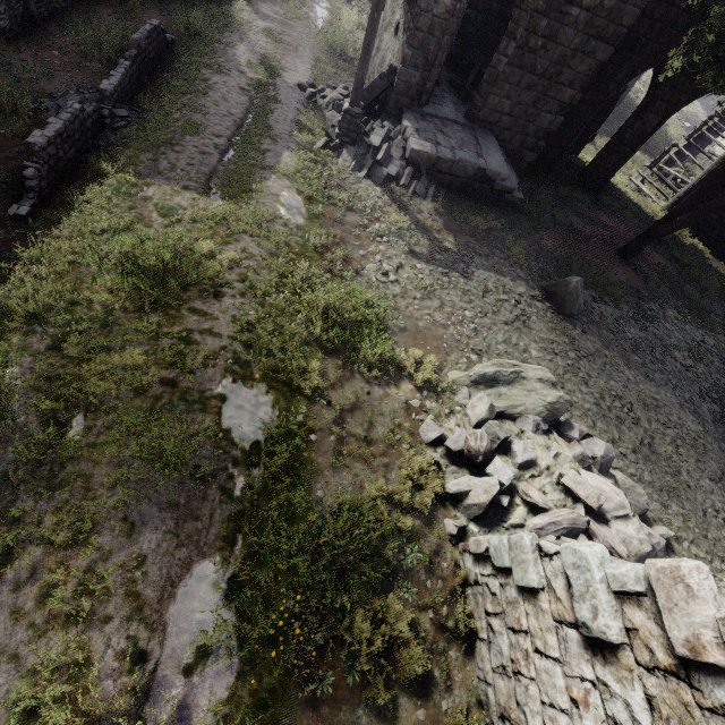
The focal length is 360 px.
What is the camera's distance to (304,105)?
11898 mm

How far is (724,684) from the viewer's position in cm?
233

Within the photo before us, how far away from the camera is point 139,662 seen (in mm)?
3723

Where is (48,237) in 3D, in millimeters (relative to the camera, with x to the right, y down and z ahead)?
(-5650, -2250, 6516)

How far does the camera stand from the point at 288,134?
10.7 metres

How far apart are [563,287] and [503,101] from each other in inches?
276

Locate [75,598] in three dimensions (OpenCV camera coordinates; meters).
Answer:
(-3.07, 2.53, 3.88)

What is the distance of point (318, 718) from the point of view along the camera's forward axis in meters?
3.93

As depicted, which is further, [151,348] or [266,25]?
[266,25]

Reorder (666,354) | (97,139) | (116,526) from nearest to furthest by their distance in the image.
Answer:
(116,526)
(97,139)
(666,354)

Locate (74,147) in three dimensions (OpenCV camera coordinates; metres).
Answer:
(-6.04, -4.50, 7.59)

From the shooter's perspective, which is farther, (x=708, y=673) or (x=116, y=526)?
(x=116, y=526)

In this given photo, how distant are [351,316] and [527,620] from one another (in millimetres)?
5257

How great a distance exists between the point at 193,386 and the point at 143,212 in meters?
4.26

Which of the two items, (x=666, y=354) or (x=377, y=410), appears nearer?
(x=377, y=410)

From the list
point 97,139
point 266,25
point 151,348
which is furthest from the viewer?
point 266,25

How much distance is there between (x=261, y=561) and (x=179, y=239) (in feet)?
20.1

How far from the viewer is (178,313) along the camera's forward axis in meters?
6.29

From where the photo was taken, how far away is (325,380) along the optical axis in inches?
255

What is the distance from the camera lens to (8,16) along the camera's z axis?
9453 mm

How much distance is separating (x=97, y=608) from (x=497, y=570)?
4577 millimetres

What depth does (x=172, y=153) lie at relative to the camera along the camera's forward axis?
8688 mm

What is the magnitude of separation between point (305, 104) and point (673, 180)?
23.0 meters
